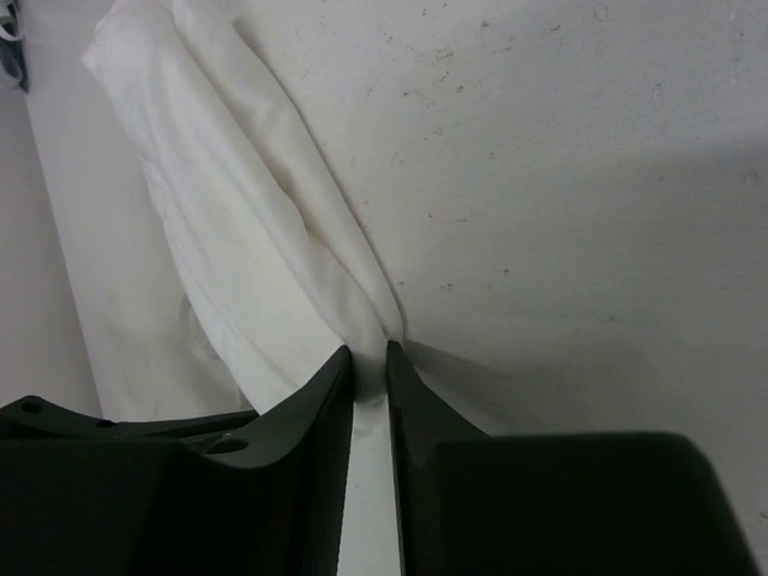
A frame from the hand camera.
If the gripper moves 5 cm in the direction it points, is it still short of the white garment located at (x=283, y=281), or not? No.
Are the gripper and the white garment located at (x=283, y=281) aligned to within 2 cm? No.
